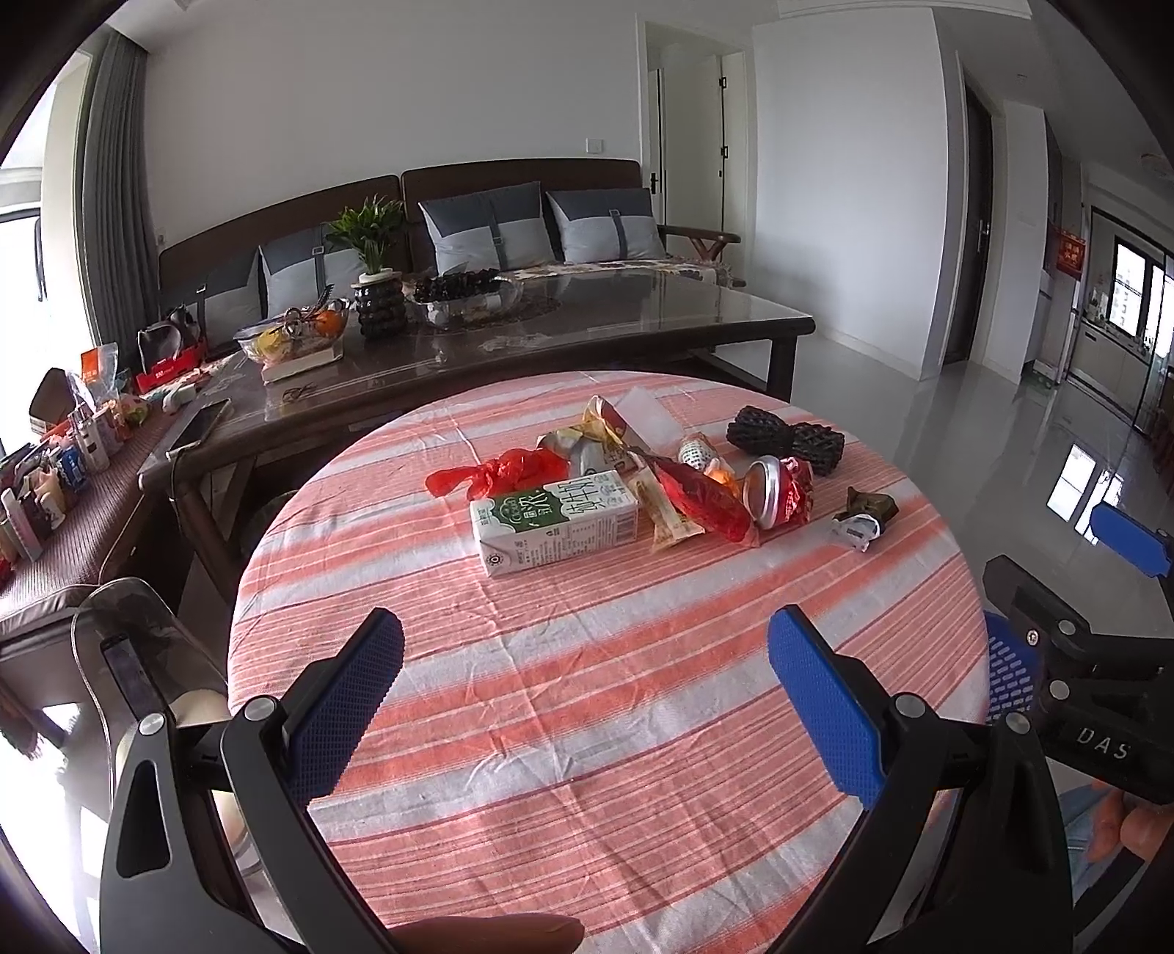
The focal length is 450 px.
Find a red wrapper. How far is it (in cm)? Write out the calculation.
Position in the image: (519, 468)
Endpoints: (425, 487), (565, 461)
Apparent size = sqrt((565 - 425)^2 + (487 - 461)^2) = 142 px
Actual size: about 12.2 cm
Depth = focal length * actual size / apparent size = 450 * 12.2 / 142 = 38.7 cm
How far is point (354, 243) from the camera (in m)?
0.663
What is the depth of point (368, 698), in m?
0.088
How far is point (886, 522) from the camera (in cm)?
33.5
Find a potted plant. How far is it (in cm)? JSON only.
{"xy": [368, 230], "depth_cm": 65.5}
